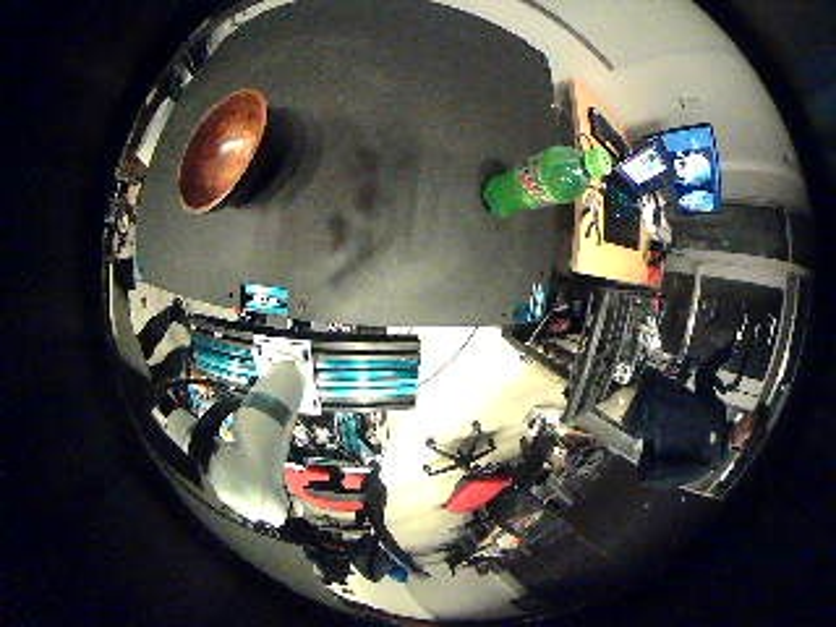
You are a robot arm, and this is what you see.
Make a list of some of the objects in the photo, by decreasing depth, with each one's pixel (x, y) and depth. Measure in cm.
wooden desk: [607, 259]; 56.2 cm
green soda bottle: [557, 173]; 19.1 cm

